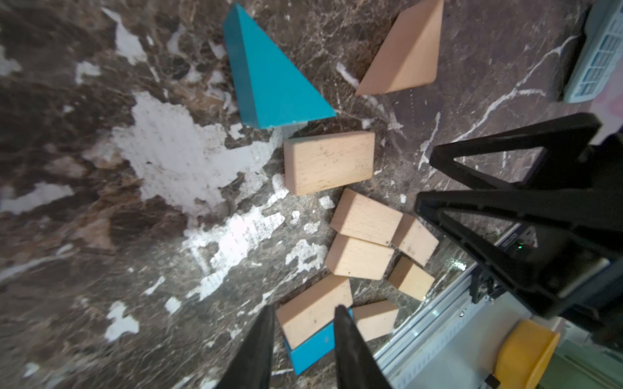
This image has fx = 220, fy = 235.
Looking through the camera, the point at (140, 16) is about 8.5 centimetres away.
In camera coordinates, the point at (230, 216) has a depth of 12.6 centimetres.
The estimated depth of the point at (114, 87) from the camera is 8.7 centimetres.
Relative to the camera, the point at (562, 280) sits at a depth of 10.3 centimetres.
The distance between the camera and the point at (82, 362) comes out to 11.1 centimetres.
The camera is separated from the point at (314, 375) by 21.4 centimetres.
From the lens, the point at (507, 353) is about 57.2 centimetres away.
